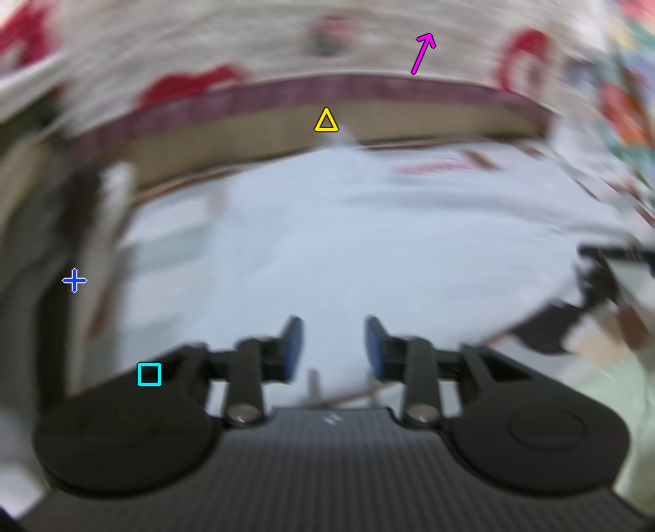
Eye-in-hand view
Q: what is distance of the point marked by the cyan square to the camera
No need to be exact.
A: ~0.07 m
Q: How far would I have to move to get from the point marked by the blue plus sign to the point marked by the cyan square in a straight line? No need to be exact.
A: ~0.24 m
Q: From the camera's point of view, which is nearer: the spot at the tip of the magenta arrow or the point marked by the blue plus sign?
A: the point marked by the blue plus sign
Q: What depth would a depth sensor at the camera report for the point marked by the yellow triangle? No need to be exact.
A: ~0.45 m
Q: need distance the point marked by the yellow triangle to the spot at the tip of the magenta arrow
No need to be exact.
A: ~0.23 m
